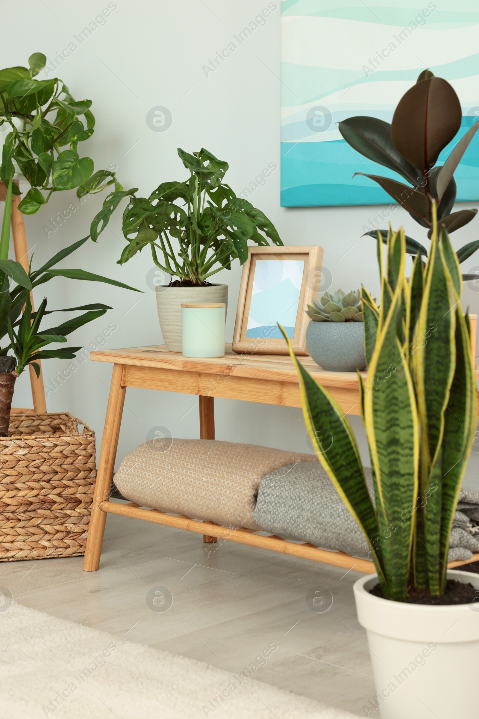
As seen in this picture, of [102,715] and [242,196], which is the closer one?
[102,715]

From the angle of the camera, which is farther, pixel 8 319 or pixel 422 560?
pixel 8 319

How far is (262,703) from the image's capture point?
1.01 meters

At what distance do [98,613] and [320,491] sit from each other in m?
0.50

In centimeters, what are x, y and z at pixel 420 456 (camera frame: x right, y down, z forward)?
(24, 13, 93)

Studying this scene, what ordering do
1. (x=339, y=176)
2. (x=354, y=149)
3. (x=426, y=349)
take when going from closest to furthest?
1. (x=426, y=349)
2. (x=354, y=149)
3. (x=339, y=176)

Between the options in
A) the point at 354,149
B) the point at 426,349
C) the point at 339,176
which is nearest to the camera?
the point at 426,349

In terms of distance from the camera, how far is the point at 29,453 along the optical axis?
1.72 metres

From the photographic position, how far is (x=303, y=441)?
1.82 meters

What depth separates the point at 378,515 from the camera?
0.93 m

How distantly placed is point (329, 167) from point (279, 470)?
747 millimetres

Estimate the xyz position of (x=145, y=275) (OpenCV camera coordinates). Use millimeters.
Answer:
(-281, -251, 2141)

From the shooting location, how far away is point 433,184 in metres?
1.22

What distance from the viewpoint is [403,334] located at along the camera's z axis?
0.92 m

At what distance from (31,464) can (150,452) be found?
36cm

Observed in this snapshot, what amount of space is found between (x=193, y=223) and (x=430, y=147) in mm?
563

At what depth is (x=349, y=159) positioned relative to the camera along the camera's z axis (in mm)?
1646

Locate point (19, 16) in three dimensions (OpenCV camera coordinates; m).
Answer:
(-0.76, -1.18, 2.46)

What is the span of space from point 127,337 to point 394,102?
1.09 metres

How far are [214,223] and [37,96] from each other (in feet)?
2.86

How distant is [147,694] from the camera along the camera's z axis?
104 cm

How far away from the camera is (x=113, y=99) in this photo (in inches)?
86.8

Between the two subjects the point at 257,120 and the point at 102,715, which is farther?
the point at 257,120
